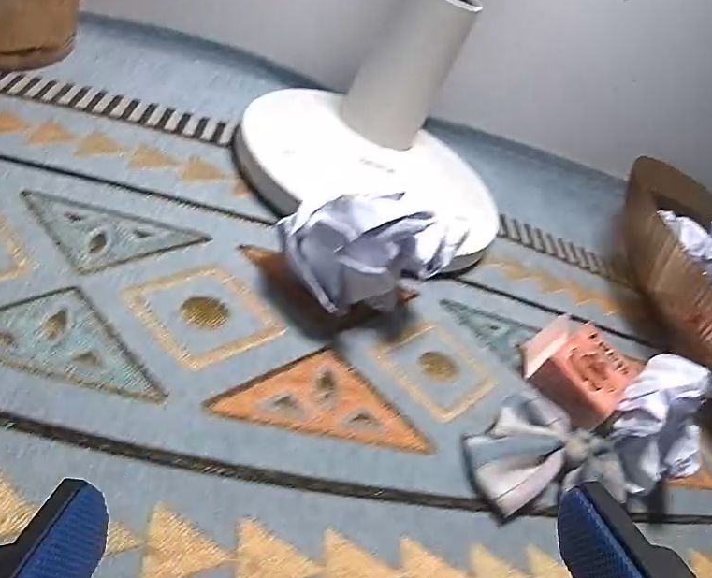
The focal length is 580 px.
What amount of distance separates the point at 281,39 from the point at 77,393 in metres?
0.293

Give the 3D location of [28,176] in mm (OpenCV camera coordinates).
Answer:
(-145, -53, 224)

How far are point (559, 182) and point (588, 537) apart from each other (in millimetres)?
395

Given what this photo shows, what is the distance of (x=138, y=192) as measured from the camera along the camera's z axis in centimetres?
24.6

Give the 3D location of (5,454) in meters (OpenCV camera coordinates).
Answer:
(-0.101, 0.047, 0.139)

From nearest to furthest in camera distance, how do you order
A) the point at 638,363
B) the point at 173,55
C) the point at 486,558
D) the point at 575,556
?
the point at 575,556 → the point at 486,558 → the point at 638,363 → the point at 173,55

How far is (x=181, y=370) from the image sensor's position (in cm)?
18.8

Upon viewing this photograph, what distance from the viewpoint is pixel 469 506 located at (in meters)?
0.196

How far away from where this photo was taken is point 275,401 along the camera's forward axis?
19.6 centimetres

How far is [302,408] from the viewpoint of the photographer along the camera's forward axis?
199mm

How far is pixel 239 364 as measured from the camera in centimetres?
20.1

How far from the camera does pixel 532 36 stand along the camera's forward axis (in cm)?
37.4

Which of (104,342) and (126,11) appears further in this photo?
(126,11)

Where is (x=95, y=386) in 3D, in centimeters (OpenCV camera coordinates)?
(-8.3, 3.1, 16.9)

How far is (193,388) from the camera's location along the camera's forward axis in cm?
18.5

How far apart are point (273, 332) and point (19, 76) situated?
0.225 metres

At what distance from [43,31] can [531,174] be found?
0.366 meters

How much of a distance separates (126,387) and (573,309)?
26.0 cm

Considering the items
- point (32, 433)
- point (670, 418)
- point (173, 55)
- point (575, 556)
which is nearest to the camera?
point (575, 556)

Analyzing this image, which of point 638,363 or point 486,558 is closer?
point 486,558

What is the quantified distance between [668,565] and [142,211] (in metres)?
0.230

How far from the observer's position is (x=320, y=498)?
0.574 feet

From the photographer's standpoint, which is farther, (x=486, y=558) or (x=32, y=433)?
(x=486, y=558)
